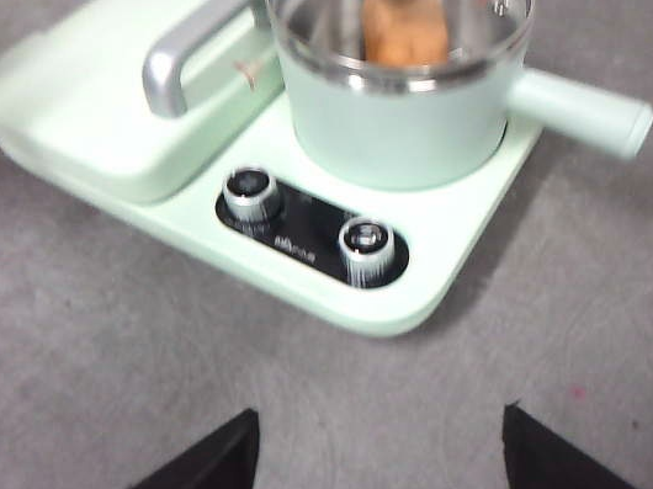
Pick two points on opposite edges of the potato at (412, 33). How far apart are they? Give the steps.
Physical size ≈ 5.4 cm
Edge pixels: (364, 33), (447, 33)
Apparent size = 447 − 364 = 83 px
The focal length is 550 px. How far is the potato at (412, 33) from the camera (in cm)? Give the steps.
Distance from the camera = focal length × physical size ÷ apparent size = 550 × 5.4 ÷ 83 = 35.8 cm
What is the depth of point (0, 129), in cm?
37.5
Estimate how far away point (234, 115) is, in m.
0.386
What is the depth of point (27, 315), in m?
0.385
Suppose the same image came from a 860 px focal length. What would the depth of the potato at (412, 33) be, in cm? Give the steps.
Distance from the camera = focal length × physical size ÷ apparent size = 860 × 5.4 ÷ 83 = 56.0 cm
